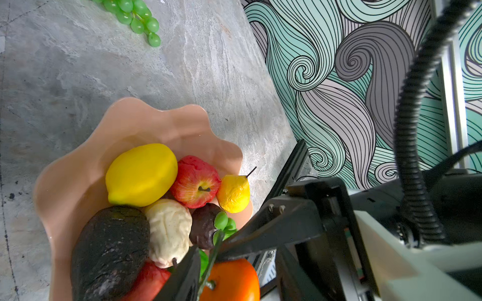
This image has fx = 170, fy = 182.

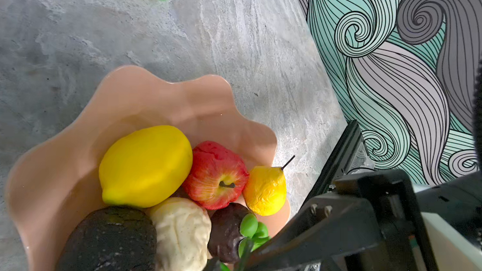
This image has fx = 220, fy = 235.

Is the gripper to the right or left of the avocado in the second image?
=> Right.
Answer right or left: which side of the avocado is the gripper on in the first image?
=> Right.
